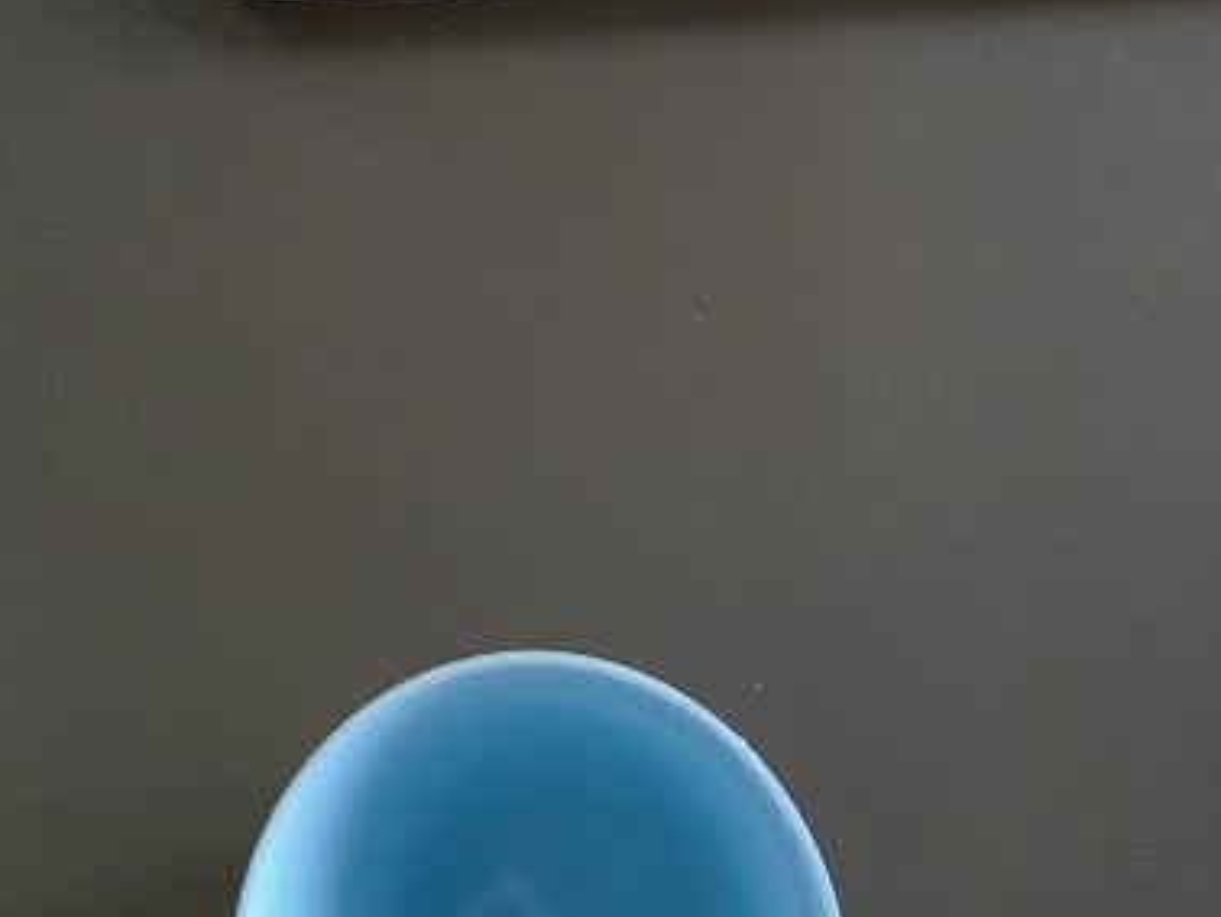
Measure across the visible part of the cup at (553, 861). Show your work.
True size ≈ 7.3 cm
Opposite edges: (251, 861), (824, 861)
Size in pixels = 824 - 251 = 573 px
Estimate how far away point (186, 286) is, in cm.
31.1
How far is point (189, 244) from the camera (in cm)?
31.4
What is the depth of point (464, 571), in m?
0.285
